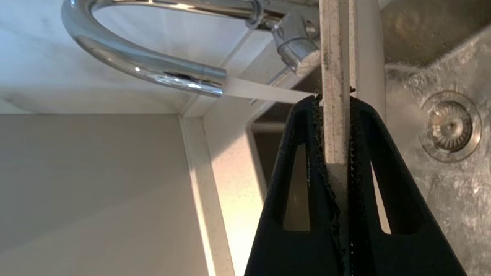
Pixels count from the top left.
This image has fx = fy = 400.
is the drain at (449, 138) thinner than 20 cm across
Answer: yes
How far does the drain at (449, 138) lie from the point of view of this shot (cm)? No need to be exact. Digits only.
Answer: 65
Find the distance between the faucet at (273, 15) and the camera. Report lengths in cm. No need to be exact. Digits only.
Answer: 50
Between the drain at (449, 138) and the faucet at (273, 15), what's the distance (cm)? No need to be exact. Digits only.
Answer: 35
